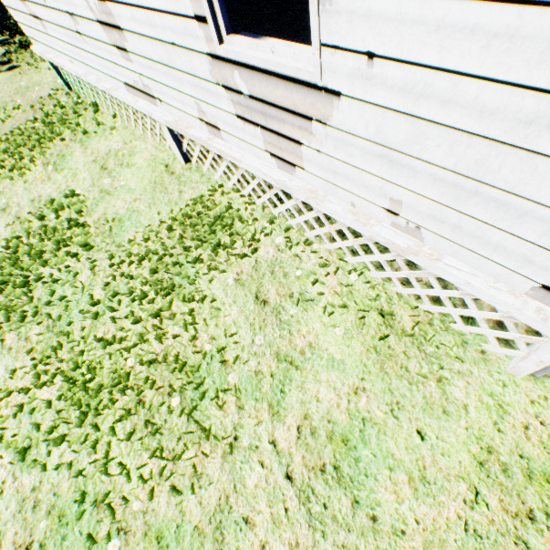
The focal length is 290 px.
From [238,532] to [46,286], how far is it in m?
3.56

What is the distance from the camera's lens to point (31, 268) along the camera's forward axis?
4.06m

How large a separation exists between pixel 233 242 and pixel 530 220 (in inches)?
110

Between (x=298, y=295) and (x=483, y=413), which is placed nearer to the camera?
(x=483, y=413)

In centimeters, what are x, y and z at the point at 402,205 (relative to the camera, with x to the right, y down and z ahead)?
(88, -47, 199)

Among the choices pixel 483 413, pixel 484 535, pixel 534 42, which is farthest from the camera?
pixel 483 413

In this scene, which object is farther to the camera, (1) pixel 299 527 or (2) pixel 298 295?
(2) pixel 298 295

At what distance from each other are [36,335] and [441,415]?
431cm

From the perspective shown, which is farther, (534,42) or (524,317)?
(524,317)

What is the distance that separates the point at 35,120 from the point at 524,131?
8622 millimetres

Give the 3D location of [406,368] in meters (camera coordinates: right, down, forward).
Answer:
(1.17, 0.83, 2.56)

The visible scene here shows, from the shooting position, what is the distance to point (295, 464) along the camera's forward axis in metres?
2.39

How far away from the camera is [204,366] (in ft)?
9.49

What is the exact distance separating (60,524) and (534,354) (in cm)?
392

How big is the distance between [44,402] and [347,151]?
3.56 m

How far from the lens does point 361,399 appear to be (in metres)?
2.50

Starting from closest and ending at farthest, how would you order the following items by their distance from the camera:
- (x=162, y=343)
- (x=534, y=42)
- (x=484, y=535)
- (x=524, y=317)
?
(x=534, y=42) < (x=524, y=317) < (x=484, y=535) < (x=162, y=343)

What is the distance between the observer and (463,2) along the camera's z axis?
1.10m

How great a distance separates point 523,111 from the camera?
118cm

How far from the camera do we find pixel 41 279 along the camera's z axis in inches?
153

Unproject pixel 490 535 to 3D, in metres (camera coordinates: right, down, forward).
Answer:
(1.45, 1.76, 1.91)

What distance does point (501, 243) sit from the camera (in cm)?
165

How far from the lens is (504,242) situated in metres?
1.62
